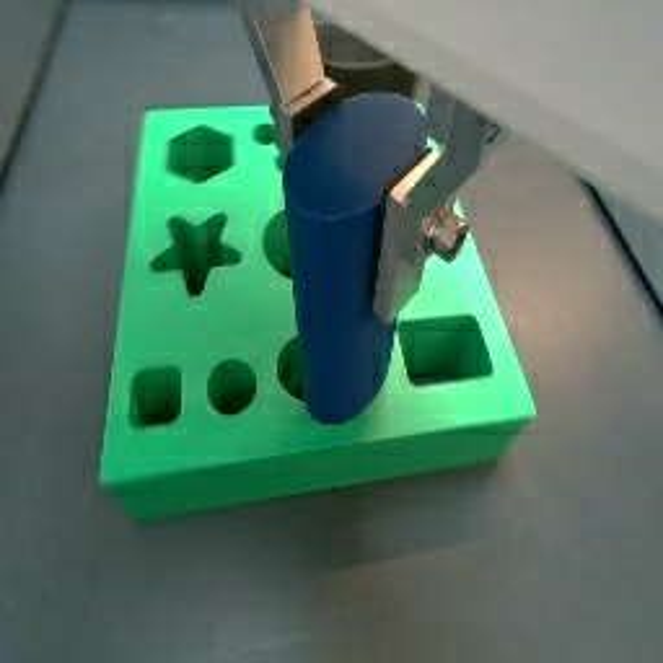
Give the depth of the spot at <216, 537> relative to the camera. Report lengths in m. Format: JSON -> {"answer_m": 0.232}
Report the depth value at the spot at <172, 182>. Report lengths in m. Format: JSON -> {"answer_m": 0.286}
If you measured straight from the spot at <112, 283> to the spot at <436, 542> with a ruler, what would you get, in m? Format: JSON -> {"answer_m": 0.266}
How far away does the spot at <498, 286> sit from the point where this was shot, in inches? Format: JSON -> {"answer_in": 13.0}
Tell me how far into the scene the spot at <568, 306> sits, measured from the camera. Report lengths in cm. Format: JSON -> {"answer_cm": 32.7}
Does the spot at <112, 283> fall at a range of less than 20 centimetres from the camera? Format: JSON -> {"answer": false}
